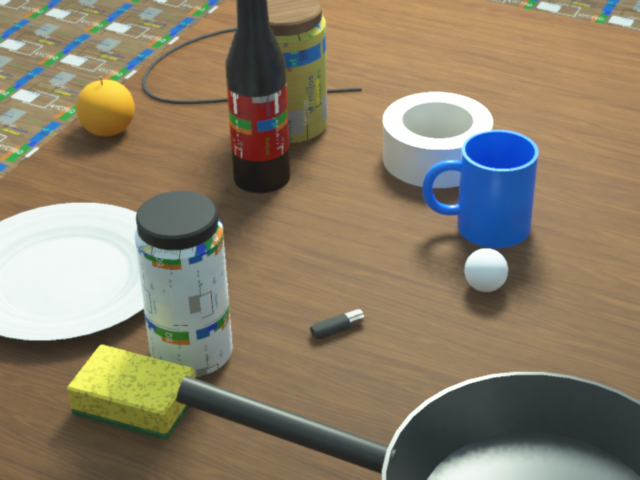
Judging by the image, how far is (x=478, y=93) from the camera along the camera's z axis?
1449mm

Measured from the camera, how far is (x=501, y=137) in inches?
47.84

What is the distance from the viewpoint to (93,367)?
1.036 metres

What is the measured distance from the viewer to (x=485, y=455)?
985 millimetres

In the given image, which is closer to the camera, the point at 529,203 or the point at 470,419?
the point at 470,419

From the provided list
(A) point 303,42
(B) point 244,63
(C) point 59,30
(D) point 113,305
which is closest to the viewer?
(D) point 113,305

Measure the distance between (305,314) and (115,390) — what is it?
0.203m

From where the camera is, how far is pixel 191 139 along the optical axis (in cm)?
138.0

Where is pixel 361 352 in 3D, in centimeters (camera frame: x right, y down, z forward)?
(3.6, 9.9, 109.2)

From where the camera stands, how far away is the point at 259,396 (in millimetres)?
1050

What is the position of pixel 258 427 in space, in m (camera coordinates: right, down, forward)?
(-0.047, 0.143, 0.948)

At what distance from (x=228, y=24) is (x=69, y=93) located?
154.8 centimetres

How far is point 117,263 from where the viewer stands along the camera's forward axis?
1.195 meters

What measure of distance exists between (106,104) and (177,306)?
40.8 centimetres

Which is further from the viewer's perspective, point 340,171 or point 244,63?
point 340,171

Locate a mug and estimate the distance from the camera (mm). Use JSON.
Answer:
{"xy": [490, 191], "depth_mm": 1172}

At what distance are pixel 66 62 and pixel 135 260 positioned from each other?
83.11 inches

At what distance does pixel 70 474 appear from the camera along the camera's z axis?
98.3cm
